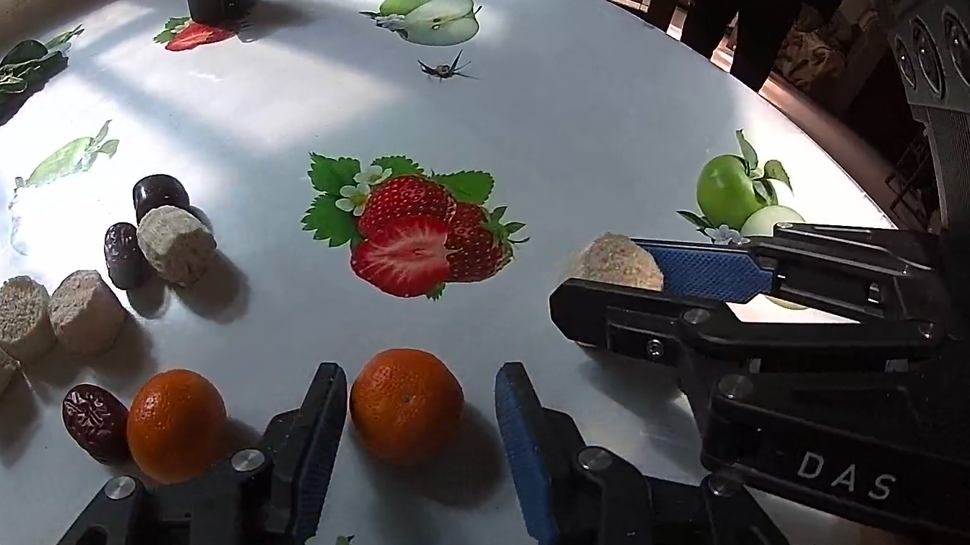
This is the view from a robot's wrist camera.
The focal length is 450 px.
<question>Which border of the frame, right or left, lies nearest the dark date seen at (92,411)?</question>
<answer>left</answer>
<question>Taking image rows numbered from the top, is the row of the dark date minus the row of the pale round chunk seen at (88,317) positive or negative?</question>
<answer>positive</answer>
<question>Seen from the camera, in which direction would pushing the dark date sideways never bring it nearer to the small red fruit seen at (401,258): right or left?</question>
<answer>left</answer>
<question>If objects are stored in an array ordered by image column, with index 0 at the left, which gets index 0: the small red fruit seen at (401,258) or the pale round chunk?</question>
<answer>the pale round chunk</answer>
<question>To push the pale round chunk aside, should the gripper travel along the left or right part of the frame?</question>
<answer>left</answer>
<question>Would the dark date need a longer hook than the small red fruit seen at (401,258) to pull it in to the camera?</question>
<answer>no</answer>
